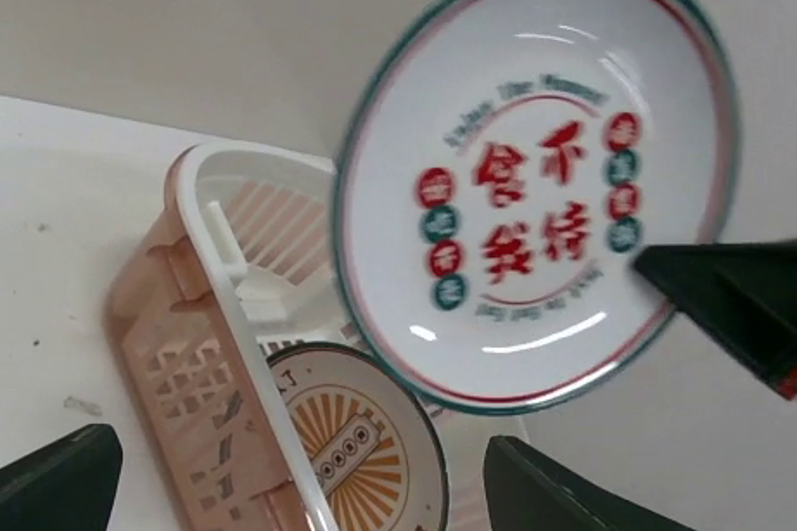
(1) To slide the dish rack at pixel column 227, row 284 to the nearest side edge of the photo, which way should it move, right or left?
Solution: Left.
(2) To centre the dish rack at pixel column 227, row 284 in the photo, should the dish rack at pixel column 227, row 284 be slid left or right, as seen from the camera?
Solution: Right.
